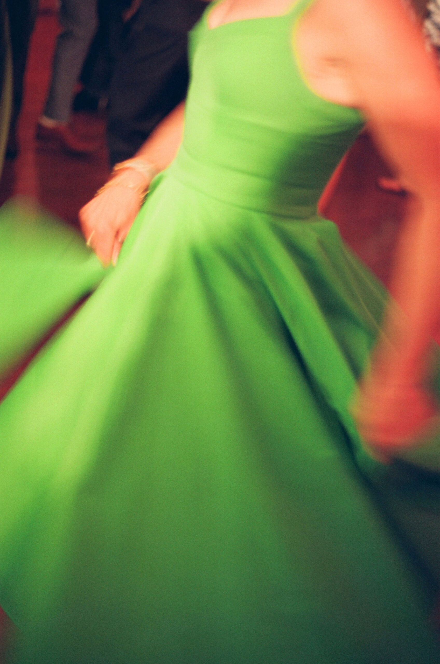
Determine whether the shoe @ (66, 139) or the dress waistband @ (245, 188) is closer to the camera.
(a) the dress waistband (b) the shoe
(a) the dress waistband
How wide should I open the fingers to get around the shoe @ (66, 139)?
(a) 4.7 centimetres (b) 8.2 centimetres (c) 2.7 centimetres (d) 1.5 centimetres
(b) 8.2 centimetres
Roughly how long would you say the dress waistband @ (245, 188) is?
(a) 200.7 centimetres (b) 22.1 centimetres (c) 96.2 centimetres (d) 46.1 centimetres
(b) 22.1 centimetres
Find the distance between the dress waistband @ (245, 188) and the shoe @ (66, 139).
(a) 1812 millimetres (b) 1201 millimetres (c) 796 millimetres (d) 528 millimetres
(a) 1812 millimetres
